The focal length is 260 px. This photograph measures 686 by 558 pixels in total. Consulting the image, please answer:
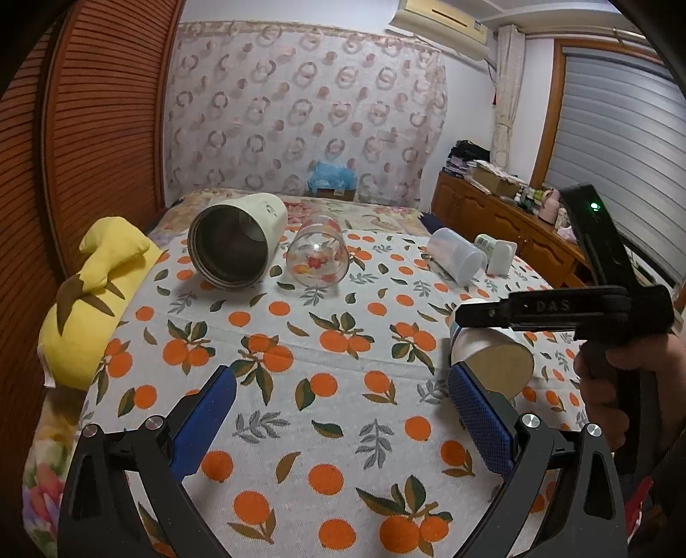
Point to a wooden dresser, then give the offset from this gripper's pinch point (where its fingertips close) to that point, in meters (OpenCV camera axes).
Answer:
[506,223], offset (1.088, -0.491, 1.342)

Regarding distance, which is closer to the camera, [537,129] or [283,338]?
[283,338]

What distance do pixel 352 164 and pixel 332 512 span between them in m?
2.26

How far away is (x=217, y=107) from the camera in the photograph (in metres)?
1.50

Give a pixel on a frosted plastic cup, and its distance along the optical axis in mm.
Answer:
[454,259], 340 mm

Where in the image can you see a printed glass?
(317, 257)

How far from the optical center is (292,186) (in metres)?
2.04

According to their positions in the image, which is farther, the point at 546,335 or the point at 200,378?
the point at 546,335

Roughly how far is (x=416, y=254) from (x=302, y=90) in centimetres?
194.4

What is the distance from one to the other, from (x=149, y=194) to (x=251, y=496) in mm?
1249

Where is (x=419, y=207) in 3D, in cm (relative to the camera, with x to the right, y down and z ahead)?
(73.7, -80.7, 237.2)

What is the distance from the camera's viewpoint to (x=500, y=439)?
0.06m

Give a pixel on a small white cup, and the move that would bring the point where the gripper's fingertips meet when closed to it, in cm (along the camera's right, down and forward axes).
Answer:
[497,253], offset (26.1, -9.9, 25.8)

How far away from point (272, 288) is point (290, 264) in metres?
0.05

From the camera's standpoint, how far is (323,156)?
1949 millimetres

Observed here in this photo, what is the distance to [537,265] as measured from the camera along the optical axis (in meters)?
1.24

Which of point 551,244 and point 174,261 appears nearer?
point 174,261

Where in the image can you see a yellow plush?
(90, 296)

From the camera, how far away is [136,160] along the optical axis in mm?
711

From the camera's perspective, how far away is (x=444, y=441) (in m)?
0.16

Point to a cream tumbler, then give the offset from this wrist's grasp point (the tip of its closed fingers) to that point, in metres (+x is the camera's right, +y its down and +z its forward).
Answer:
[235,241], offset (-0.138, -0.101, 0.188)

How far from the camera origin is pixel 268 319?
0.24m

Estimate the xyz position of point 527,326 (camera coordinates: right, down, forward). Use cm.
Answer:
(11.9, 2.2, 13.9)
